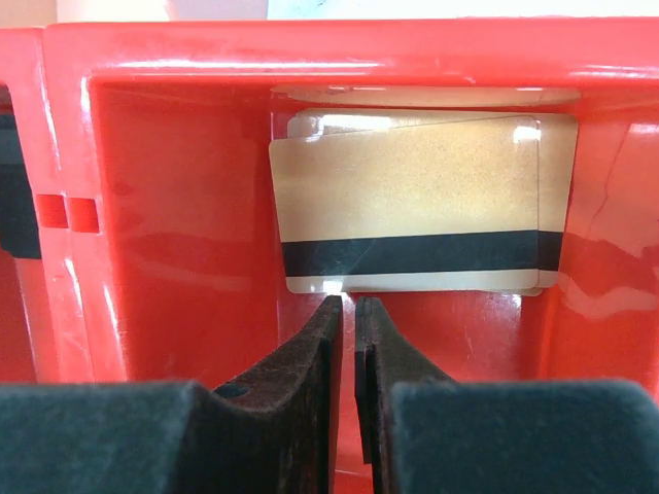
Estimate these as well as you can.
Give me the depth of the spot at (472, 244). (in cm) Reply in plain English.
About 13.5 centimetres.
Determine the additional camera distance of the spot at (278, 109) over the spot at (605, 341). (in cm) Reply in plain English.
Close to 5.0 centimetres.
What depth does the camera see the spot at (118, 428) at in cm? Reply in plain English.
Depth: 3.3 centimetres.
From the camera's point of view, is the spot at (578, 153) or the spot at (496, 62) farther away? Reply in plain English.
The spot at (578, 153) is further away.
How much distance lies between the spot at (605, 341) and the spot at (496, 62), point to point in cm? Reply in plain English.
6.7 centimetres or so.
Camera-to-spot at (554, 322) range in cm? Reply in plain English.
About 13.7 centimetres from the camera.
